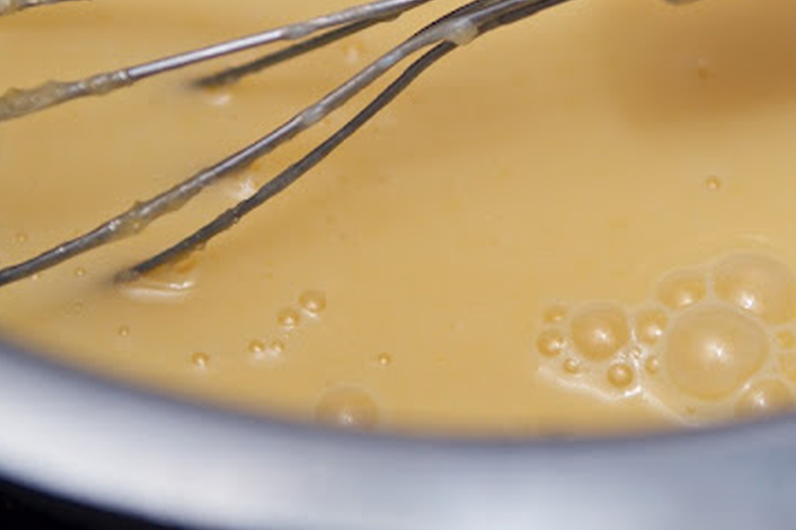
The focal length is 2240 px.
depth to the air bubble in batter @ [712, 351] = 31 cm.
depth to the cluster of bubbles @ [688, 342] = 31 cm.
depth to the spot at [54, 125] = 34 cm.
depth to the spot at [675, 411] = 31 cm.
